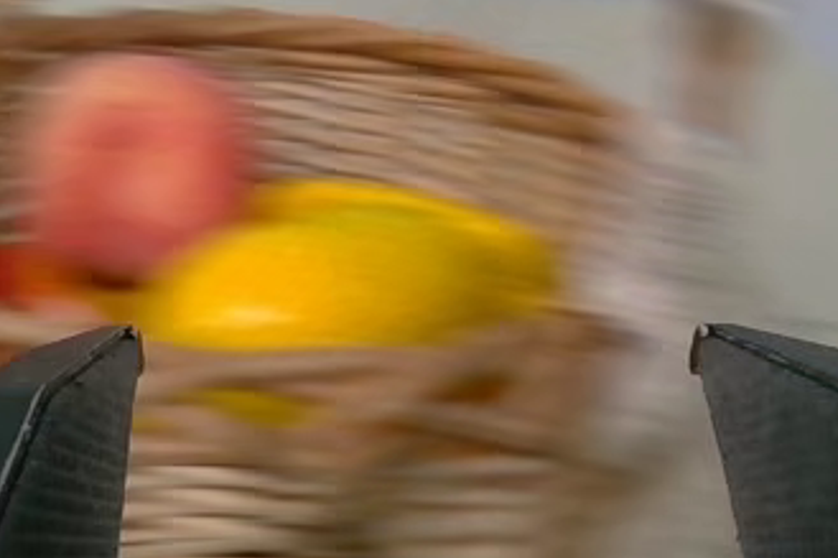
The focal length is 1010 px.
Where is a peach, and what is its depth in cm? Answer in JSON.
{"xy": [136, 149], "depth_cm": 25.0}
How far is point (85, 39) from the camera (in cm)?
29.3
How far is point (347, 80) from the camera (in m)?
0.31
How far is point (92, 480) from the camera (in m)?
0.08
